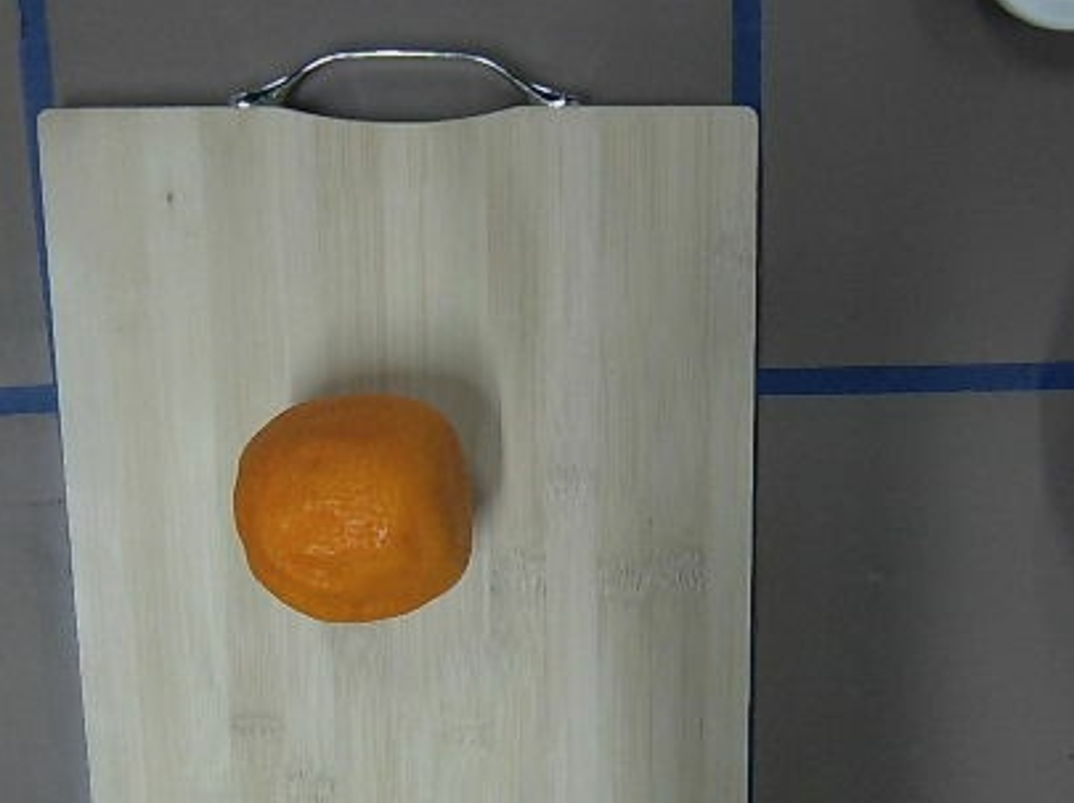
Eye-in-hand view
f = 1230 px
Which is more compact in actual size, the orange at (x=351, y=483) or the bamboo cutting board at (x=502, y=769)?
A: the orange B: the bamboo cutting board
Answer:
A
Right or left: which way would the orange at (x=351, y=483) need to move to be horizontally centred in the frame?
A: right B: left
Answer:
A
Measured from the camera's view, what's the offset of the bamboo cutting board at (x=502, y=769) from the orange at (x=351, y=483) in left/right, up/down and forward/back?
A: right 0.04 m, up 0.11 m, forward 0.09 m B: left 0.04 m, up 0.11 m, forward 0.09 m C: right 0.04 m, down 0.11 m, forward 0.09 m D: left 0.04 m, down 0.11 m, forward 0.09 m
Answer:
C
